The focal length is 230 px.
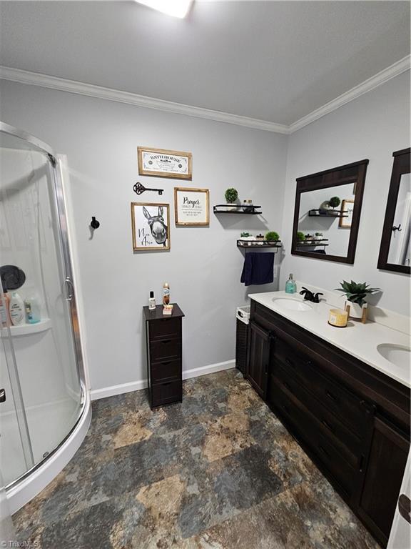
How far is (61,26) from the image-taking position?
1185mm

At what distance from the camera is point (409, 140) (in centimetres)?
143

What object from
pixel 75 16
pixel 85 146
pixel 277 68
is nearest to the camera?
pixel 75 16

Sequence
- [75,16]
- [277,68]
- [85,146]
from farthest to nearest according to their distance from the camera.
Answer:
[85,146] > [277,68] > [75,16]

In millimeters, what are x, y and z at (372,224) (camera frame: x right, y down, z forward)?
(1220, -362, 1665)

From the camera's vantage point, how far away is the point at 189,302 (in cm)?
231

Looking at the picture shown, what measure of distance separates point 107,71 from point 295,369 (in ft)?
8.06

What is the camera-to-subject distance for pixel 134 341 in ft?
7.15

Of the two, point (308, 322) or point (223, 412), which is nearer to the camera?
point (308, 322)

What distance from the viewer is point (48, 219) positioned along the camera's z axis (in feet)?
5.74

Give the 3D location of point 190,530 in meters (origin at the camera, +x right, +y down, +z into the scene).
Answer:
(-0.08, 1.35, 1.21)

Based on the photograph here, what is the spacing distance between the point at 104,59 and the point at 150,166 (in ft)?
2.27

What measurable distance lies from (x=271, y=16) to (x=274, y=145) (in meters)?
1.28

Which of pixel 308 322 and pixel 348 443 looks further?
pixel 308 322

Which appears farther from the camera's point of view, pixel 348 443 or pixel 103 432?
pixel 103 432

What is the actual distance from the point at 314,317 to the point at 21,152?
7.85ft

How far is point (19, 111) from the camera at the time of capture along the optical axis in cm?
160

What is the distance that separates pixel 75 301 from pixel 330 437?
2.10 metres

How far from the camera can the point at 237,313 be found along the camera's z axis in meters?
2.48

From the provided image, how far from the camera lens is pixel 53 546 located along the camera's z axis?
1139 mm

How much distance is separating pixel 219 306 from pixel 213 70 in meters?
1.93

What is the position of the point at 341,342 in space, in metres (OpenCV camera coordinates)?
(0.80, 0.40, 1.34)

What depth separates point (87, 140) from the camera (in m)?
1.78
